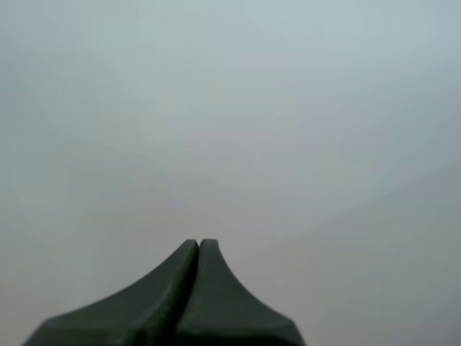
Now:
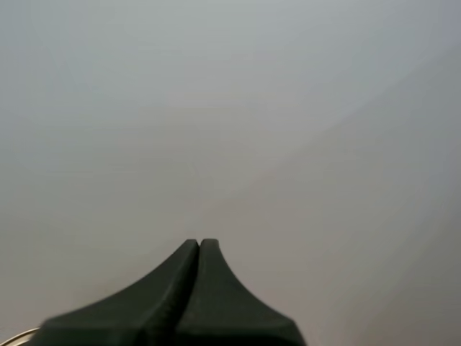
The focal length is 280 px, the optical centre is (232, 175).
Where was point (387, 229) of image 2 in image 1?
[404, 315]
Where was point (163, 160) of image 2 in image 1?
[188, 212]
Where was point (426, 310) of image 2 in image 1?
out of view
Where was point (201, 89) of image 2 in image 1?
[236, 152]
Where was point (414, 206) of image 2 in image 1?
[435, 295]
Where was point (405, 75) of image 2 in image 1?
[435, 167]
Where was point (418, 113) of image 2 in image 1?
[445, 204]
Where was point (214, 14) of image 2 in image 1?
[260, 89]
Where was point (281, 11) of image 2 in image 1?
[322, 95]
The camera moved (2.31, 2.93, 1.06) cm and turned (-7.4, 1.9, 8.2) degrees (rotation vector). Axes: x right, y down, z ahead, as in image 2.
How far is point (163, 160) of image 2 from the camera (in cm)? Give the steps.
Same point in image 1: (188, 212)
Lens distortion: small
Without the rotation = (188, 212) rotated by (7.4, -1.9, -8.2) degrees = (182, 182)
Shift in y = 182 - 160 = 22 px
Pixels from centre = 182 - 175 = 7 px
Depth = (focal length * move down - pixels from centre * move ahead) / shift = (280 * 2.93 - 7 * 1.06) / 22 = (820.4 - 7.42) / 22 = 812.98 / 22 = 37.0 cm
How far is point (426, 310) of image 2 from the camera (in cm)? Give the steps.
Same point in image 1: out of view, so can't triangulate
Estimated depth ≈ 46.4 cm
